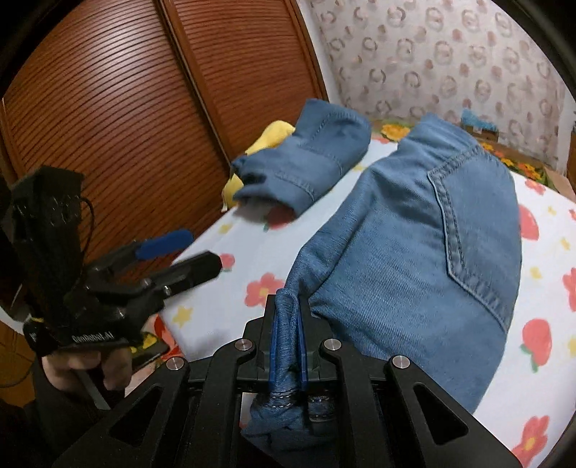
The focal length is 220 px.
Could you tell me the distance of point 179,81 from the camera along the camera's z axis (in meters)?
0.528

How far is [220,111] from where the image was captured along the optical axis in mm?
646

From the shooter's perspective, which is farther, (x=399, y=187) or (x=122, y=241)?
(x=122, y=241)

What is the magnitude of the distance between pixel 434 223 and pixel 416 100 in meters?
1.886

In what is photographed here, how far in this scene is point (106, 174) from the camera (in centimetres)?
47.8

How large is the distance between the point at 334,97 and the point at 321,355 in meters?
2.280

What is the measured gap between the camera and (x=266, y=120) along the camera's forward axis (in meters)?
0.794

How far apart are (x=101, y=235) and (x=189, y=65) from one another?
595 millimetres

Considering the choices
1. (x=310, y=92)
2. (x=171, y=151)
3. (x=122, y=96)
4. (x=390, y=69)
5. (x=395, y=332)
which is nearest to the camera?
(x=395, y=332)

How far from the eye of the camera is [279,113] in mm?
825

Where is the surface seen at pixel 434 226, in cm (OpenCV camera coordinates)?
(12.9, -1.8, 16.4)

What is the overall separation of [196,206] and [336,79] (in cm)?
187.0

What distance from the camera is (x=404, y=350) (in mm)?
117

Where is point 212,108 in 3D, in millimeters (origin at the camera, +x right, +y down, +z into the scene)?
(-237, -462, 626)

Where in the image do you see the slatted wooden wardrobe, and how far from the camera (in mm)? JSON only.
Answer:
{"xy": [126, 108], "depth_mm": 447}

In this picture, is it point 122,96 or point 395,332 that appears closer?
point 395,332

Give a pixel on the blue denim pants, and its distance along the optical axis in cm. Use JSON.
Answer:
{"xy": [414, 252], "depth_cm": 15.6}

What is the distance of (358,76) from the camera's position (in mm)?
1501

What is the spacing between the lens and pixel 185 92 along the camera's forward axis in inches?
22.00
